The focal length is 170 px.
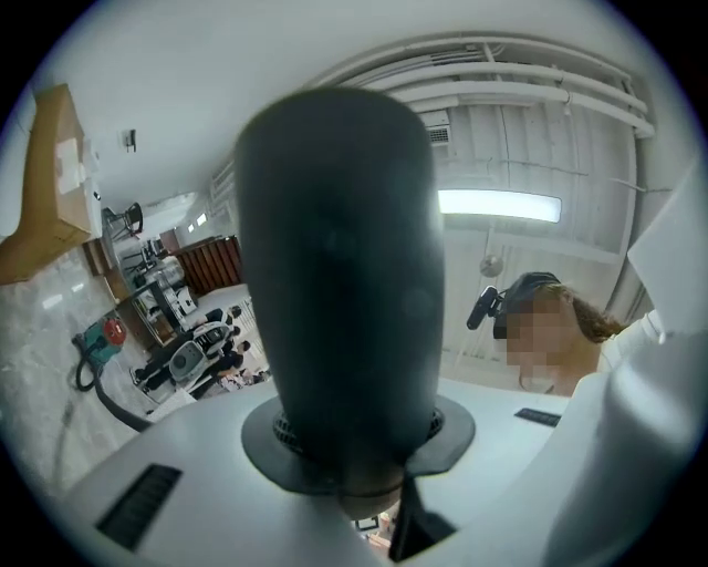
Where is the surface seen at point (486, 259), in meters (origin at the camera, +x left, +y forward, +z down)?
(-1.276, 1.350, -0.255)

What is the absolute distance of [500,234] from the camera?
1.20 metres

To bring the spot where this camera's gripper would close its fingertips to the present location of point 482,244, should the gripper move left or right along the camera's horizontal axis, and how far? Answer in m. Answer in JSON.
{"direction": "right", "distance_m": 1.208}

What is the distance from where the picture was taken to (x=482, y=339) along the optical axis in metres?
1.66

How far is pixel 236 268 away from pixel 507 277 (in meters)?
5.16

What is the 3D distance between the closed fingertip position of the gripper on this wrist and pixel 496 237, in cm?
179.4

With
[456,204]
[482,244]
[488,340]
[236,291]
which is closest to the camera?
[456,204]

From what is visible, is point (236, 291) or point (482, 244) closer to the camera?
point (482, 244)

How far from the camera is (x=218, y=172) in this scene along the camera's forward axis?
2.38 m

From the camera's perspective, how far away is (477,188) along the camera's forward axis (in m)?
1.04

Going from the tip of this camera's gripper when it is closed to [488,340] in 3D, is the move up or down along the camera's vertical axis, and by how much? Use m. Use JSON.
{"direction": "down", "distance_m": 0.593}

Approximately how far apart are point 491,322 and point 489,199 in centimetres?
130.3

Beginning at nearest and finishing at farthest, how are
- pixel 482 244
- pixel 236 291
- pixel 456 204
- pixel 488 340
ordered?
pixel 456 204 < pixel 482 244 < pixel 488 340 < pixel 236 291

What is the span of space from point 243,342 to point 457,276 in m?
4.13

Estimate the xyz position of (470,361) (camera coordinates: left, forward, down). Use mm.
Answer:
(-1577, 1865, 1010)

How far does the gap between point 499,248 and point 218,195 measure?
516.9cm

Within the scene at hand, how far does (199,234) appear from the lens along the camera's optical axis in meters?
4.71

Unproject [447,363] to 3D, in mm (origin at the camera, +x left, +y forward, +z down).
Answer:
(-1323, 2046, 1087)

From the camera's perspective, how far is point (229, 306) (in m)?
3.17

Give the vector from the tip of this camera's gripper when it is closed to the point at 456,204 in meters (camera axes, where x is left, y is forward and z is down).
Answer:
(-0.793, 0.994, -0.690)

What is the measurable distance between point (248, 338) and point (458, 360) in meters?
4.22

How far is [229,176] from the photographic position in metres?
2.51

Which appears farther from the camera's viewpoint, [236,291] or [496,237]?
[236,291]

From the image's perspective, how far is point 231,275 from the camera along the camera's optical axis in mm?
3857

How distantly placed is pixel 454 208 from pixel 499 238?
0.58 meters

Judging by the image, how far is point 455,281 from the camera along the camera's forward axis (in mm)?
1610
